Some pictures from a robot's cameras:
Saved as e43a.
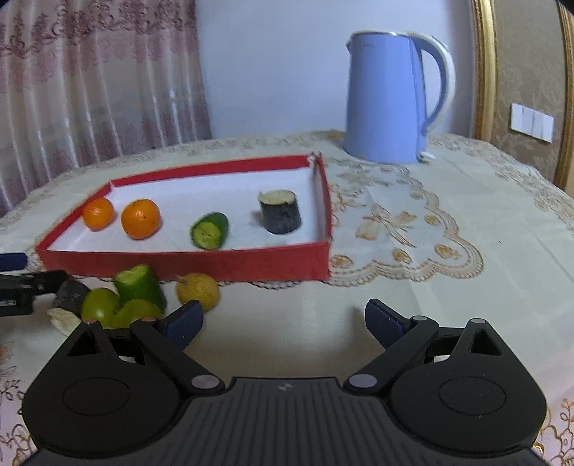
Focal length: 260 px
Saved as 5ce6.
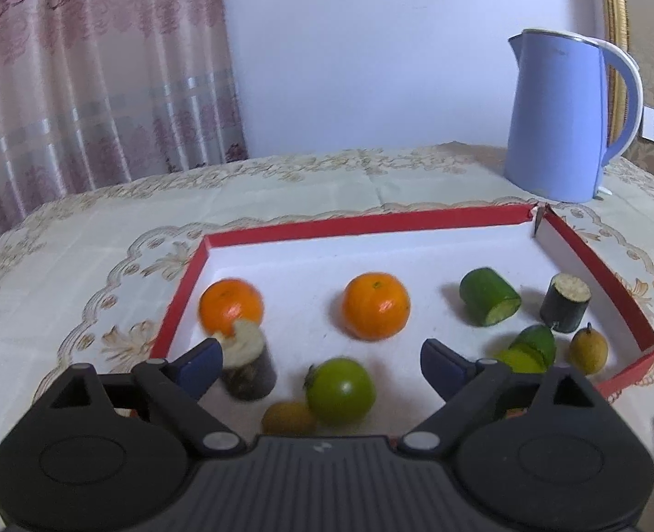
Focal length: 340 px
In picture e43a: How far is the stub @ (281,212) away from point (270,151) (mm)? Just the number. 302
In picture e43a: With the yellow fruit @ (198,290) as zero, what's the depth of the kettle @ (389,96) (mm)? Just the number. 193
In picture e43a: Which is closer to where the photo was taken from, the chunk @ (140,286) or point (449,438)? point (449,438)
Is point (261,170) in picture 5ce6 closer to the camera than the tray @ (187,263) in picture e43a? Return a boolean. false
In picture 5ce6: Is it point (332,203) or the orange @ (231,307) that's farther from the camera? point (332,203)
